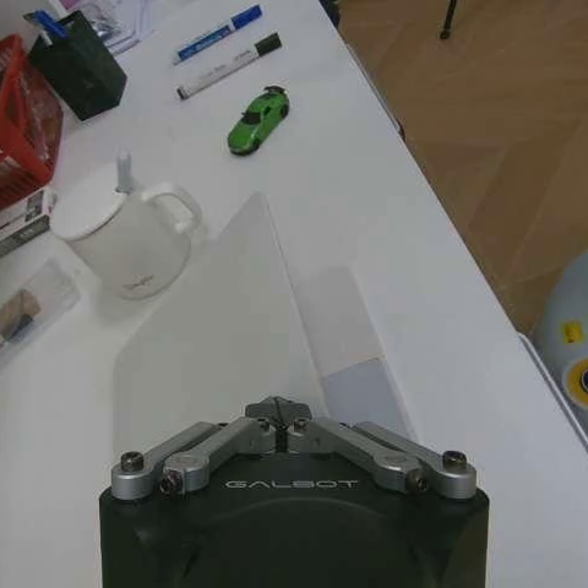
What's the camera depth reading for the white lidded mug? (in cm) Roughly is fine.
about 40 cm
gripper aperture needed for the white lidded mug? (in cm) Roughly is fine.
about 12 cm
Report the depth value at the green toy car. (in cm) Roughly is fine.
about 49 cm
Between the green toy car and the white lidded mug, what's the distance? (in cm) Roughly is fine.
about 20 cm
